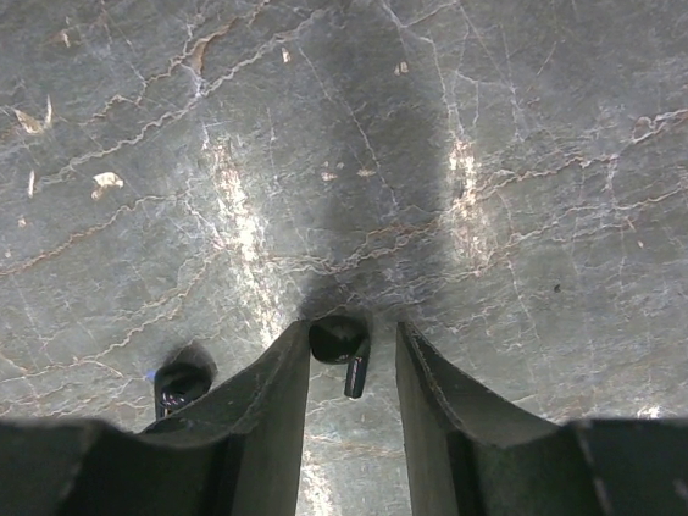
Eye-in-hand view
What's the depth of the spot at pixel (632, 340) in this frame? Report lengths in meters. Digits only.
0.15

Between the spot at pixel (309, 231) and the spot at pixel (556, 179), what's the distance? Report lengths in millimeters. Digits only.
72

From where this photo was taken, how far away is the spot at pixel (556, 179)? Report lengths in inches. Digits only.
5

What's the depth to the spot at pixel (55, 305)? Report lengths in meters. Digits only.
0.16

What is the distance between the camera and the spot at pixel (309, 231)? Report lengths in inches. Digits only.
6

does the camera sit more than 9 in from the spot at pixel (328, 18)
No.

